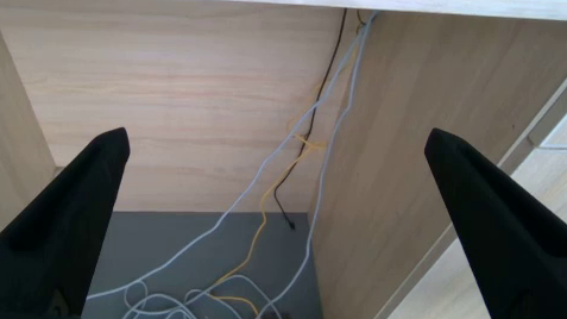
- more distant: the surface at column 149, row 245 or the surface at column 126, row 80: the surface at column 149, row 245
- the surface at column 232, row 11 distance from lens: 74 centimeters
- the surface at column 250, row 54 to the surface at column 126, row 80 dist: 27 centimeters
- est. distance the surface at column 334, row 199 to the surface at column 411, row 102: 39 centimeters
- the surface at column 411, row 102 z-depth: 62 centimeters
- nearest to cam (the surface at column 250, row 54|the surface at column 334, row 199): the surface at column 250, row 54
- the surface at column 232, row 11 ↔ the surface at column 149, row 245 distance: 69 centimeters
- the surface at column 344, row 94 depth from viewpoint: 88 centimeters
